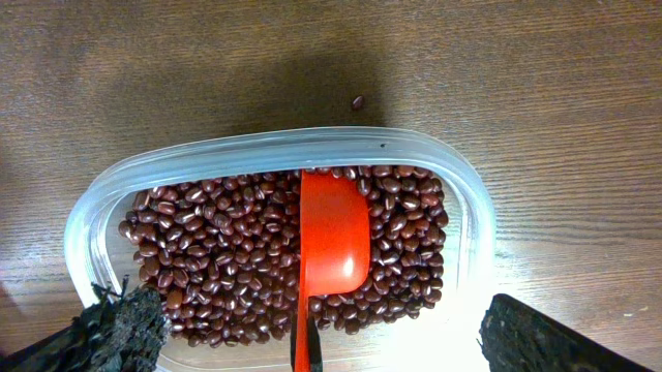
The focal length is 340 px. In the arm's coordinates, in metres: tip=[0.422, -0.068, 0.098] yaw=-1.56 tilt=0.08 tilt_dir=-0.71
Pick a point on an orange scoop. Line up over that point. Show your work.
Orange scoop: at (334, 206)
Spot straight below the gripper: (322, 234)
Offset right in the image ≈ 0.005 m
Offset up in the image ≈ 0.010 m
Image right, in the arm's axes = (cos(yaw), sin(yaw)) = (cos(-1.56), sin(-1.56)) = (0.011, -1.000)
Image up, in the arm's axes = (-sin(yaw), cos(yaw)) = (1.000, 0.011)
Move = offset right × image right + offset up × image up = 0.005 × (0.011, -1.000) + 0.010 × (1.000, 0.011) = (0.010, -0.005) m
Target = tip + move = (0.422, -0.068) + (0.010, -0.005) = (0.432, -0.073) m
Length of the move = √(0.010² + (-0.005)²) = 0.011 m
Lined up already (within 0.02 m)? 0.011 < 0.02, so yes
